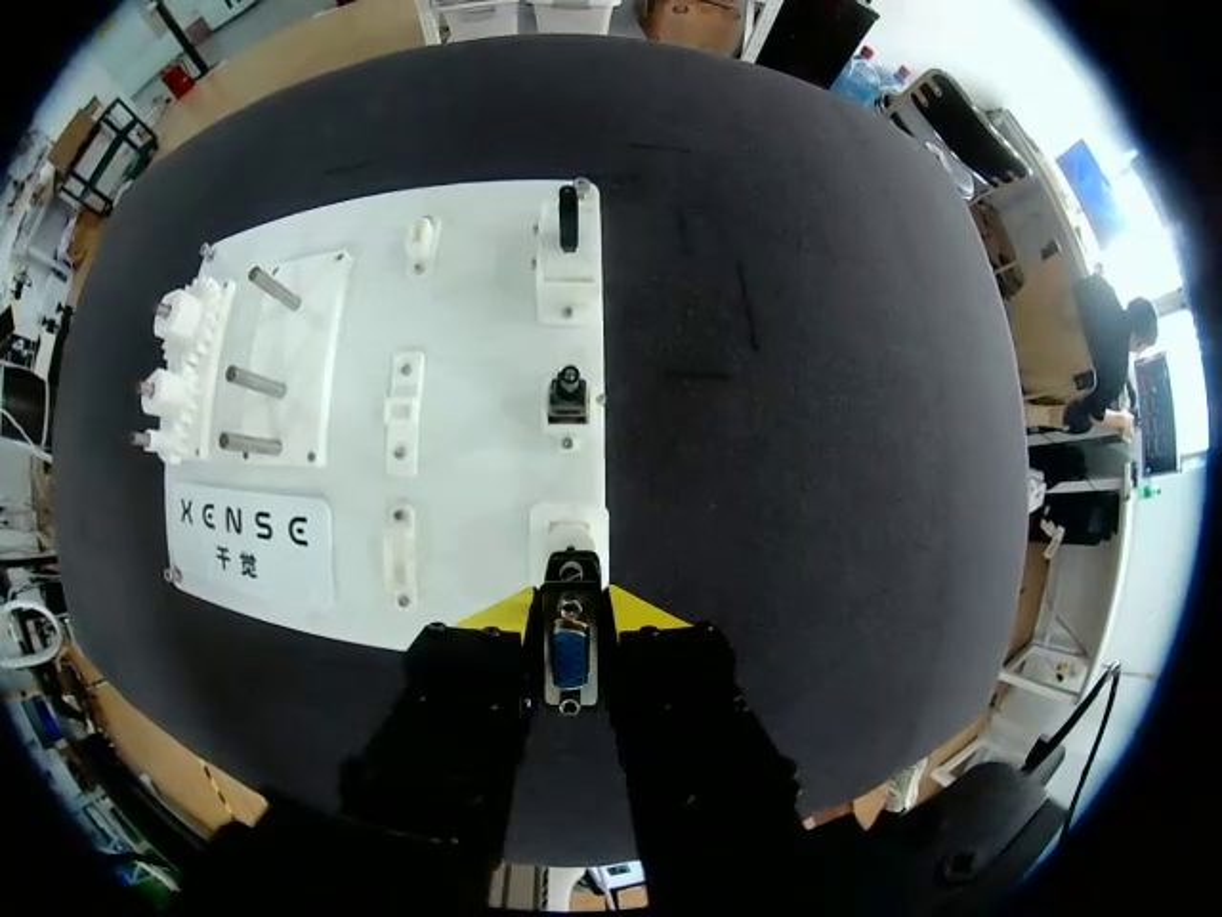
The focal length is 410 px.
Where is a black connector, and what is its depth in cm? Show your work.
Location: (568, 400)
Endpoints: (568, 365), (568, 423)
Apparent size = 423 - 365 = 58 px
Physical size ~ 2.3 cm
Depth = focal length * physical size / apparent size = 410 * 2.3 / 58 = 16.3 cm
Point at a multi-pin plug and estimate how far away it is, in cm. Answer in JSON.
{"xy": [568, 661], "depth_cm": 8.7}
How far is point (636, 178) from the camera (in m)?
0.21
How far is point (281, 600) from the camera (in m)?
0.16
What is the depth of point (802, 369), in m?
0.20
